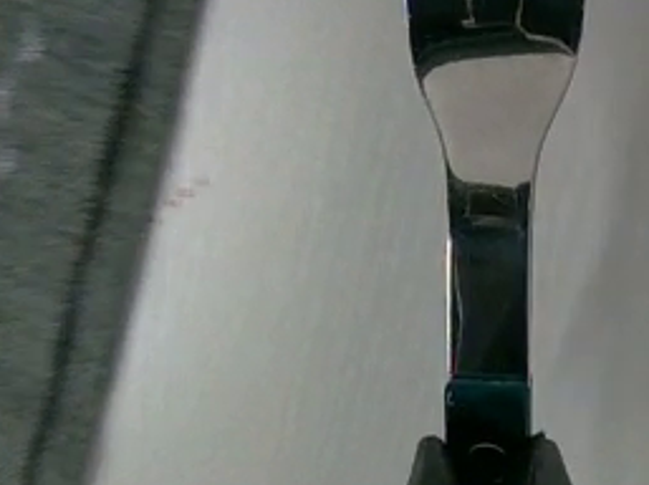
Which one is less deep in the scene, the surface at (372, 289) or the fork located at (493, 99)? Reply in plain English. The nearer to the camera, of the surface at (372, 289) and the fork located at (493, 99), is the fork located at (493, 99).
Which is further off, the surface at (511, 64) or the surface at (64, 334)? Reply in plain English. Of the surface at (511, 64) and the surface at (64, 334), the one with the larger depth is the surface at (64, 334).
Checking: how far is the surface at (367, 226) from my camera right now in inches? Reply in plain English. By my estimate, the surface at (367, 226) is 7.2 inches from the camera.
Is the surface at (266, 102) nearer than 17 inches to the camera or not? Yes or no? Yes.
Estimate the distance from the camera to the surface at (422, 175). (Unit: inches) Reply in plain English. From the lens, the surface at (422, 175) is about 7.0 inches away.
